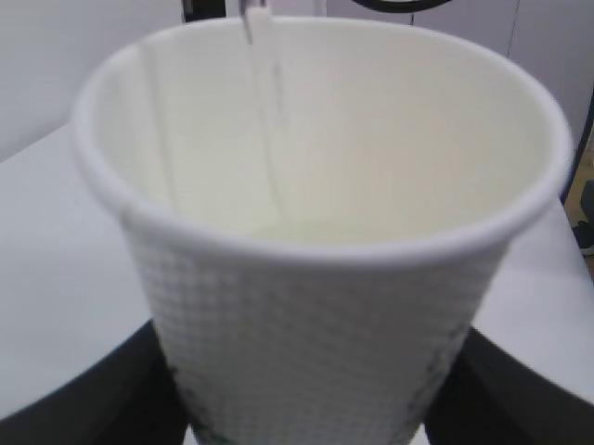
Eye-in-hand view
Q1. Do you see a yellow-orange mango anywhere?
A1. No

Q2. Give a pixel on a paper cup, and its distance along the optical axis in cm.
A2. column 306, row 316, 5.9 centimetres

